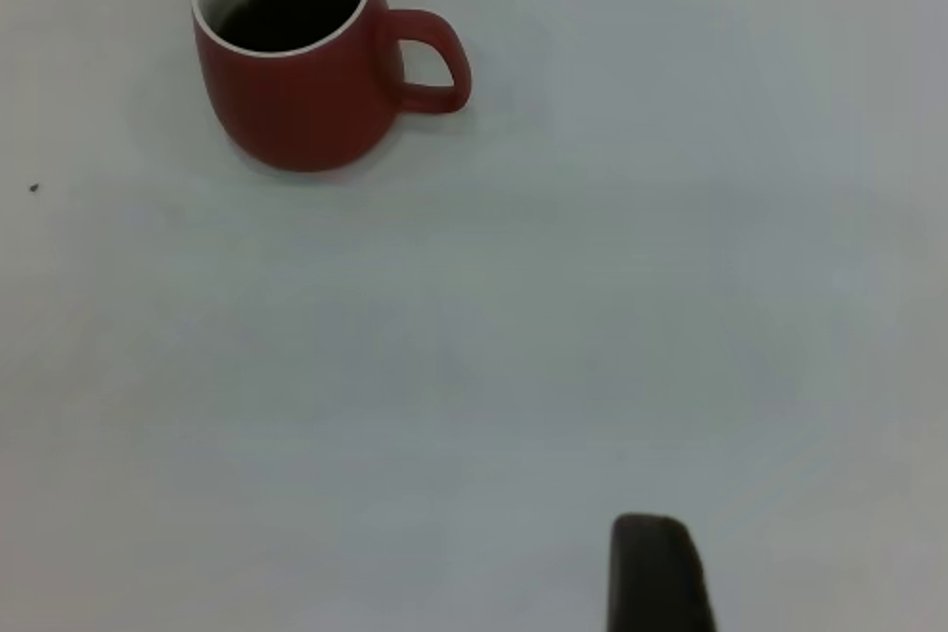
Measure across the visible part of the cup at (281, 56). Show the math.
Real size ≈ 9.0 cm
Edges: (208, 93), (386, 4)
Apparent size = √((386 − 208)² + (93 − 4)²) = 199 px
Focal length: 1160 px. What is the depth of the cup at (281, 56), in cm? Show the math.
Distance = focal length × real size ÷ apparent size = 1160 × 9.0 ÷ 199 = 52.5 cm
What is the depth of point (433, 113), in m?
0.569
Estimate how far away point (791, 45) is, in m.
0.582
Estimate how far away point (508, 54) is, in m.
0.586
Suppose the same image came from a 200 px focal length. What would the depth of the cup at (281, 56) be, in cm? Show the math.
Distance = focal length × real size ÷ apparent size = 200 × 9.0 ÷ 199 = 9.0 cm
